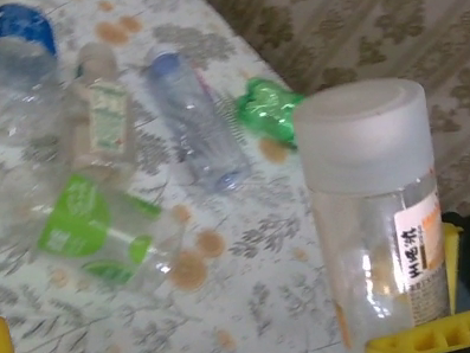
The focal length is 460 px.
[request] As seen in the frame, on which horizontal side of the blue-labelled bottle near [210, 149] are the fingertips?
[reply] Right
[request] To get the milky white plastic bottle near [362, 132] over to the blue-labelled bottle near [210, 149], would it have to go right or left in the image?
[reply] Left
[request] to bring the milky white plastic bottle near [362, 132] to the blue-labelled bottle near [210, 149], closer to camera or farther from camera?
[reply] Farther
